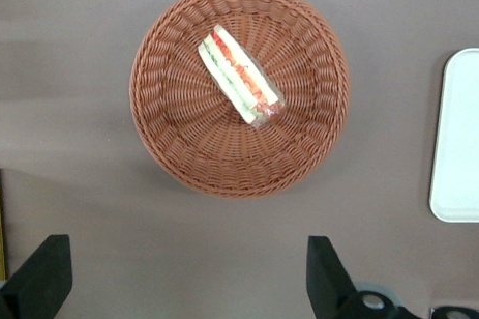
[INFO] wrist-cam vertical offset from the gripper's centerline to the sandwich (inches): 1.7 up
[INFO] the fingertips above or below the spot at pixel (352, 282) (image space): above
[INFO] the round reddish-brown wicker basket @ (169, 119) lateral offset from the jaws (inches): 2.5 left
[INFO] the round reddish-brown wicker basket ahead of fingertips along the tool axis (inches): 16.8
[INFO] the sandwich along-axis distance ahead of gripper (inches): 13.3
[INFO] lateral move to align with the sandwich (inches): 1.4 right
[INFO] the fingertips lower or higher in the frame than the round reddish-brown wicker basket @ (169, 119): lower
